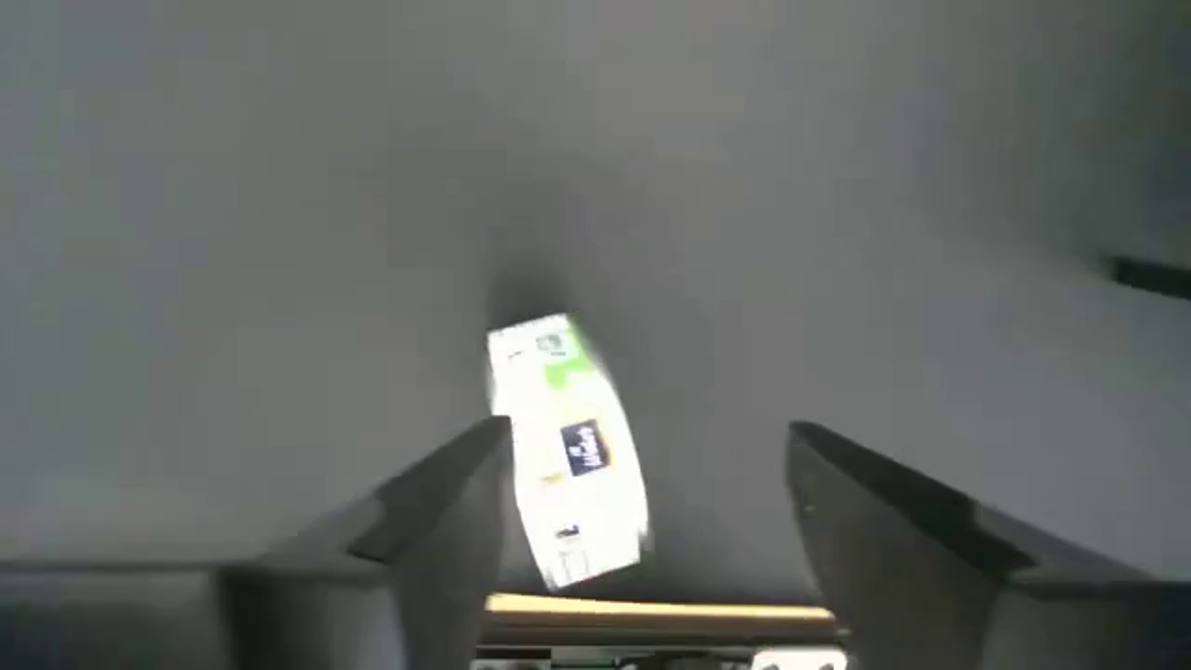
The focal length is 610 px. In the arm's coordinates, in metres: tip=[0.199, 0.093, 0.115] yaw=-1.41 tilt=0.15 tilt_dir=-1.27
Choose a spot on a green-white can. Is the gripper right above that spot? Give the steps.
Green-white can: at (566, 453)
Where the gripper would land: (577, 281)
Offset right in the picture ≈ -0.013 m
Offset up in the picture ≈ -0.022 m
Picture right, in the arm's axes = (cos(yaw), sin(yaw)) = (cos(-1.41), sin(-1.41)) = (0.160, -0.987)
Picture up, in the arm's axes = (-sin(yaw), cos(yaw)) = (0.987, 0.160)
Move = offset right × picture right + offset up × picture up = -0.013 × (0.160, -0.987) + (-0.022) × (0.987, 0.160) = (-0.024, 0.009) m
New position = tip + move = (0.199, 0.093) + (-0.024, 0.009) = (0.175, 0.102) m
Distance to move = √((-0.024)² + 0.009²) = 0.026 m
Lined up (within 0.02 m)? 0.026 ≥ 0.02, so no
